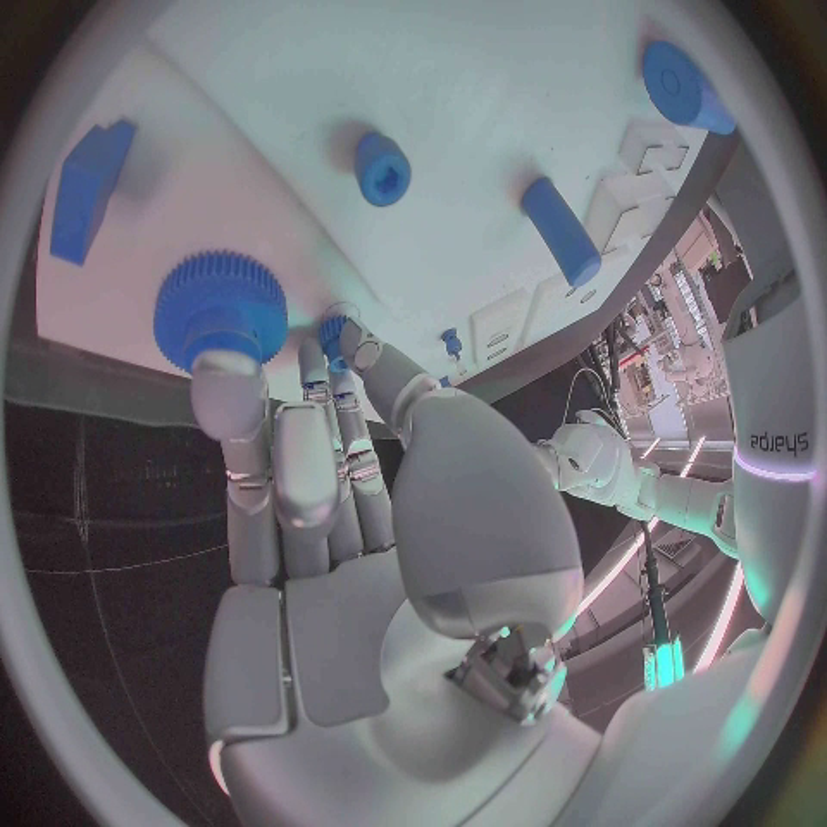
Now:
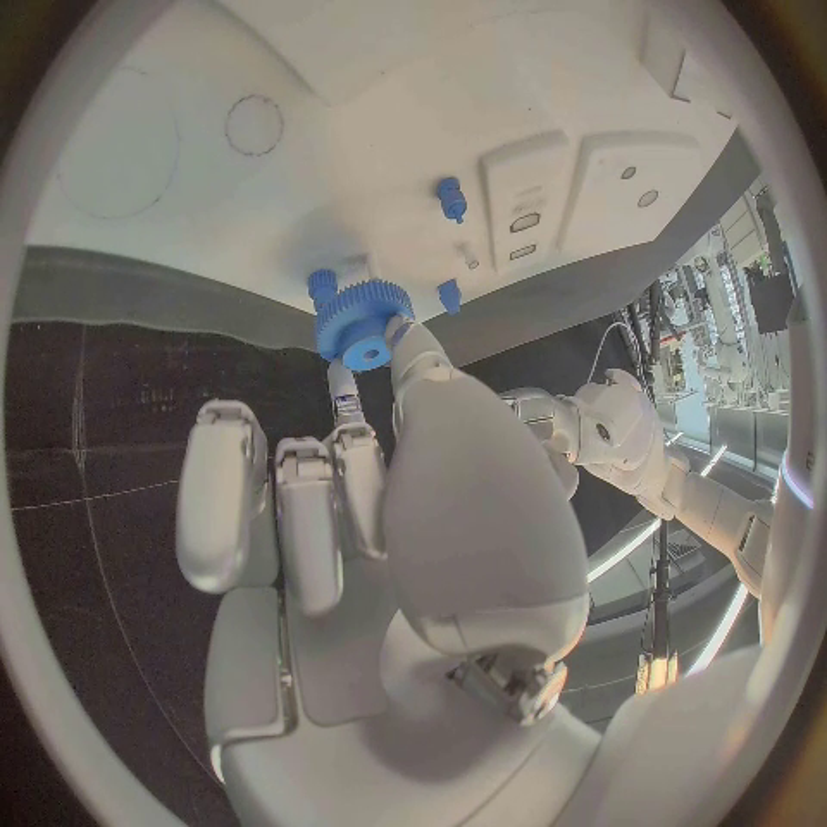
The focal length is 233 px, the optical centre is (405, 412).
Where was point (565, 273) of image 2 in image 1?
[530, 350]
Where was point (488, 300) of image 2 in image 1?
[470, 382]
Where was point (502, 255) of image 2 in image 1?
[482, 359]
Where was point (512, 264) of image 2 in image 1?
[489, 361]
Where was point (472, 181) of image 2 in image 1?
[465, 327]
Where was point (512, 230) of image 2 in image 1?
[489, 345]
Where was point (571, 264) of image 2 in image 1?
[533, 345]
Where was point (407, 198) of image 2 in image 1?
[423, 345]
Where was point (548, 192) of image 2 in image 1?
[514, 320]
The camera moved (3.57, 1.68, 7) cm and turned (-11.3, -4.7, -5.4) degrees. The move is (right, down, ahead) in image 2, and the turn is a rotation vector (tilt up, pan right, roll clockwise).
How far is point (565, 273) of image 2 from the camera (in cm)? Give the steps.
Match in image 1: (530, 350)
Lens distortion: too large to triangulate
Depth by eye ≈ 23.1 cm
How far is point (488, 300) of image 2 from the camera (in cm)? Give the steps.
Match in image 1: (470, 382)
Lens distortion: too large to triangulate
Depth by eye ≈ 27.8 cm
